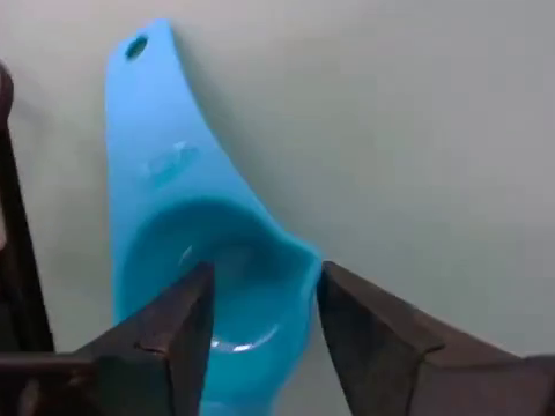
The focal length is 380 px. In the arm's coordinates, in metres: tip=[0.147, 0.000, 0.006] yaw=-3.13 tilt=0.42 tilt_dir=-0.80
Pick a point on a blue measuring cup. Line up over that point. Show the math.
Blue measuring cup: at (194, 231)
Where the gripper would land: (271, 272)
Gap right in the image ≈ -0.026 m
Gap up in the image ≈ 0.011 m
Image right, in the arm's axes = (cos(yaw), sin(yaw)) = (cos(-3.13), sin(-3.13)) = (-1.000, -0.012)
Image up, in the arm's axes = (-sin(yaw), cos(yaw)) = (0.012, -1.000)
Move = gap right * image right + gap up * image up = -0.026 * (-1.000, -0.012) + 0.011 * (0.012, -1.000) = (0.026, -0.011) m
Goal = tip + move = (0.147, 0.000) + (0.026, -0.011) = (0.173, -0.011) m
Length of the move = sqrt(0.026^2 + (-0.011)^2) = 0.028 m
Already lined up (within 0.02 m)? 0.028 >= 0.02, so no
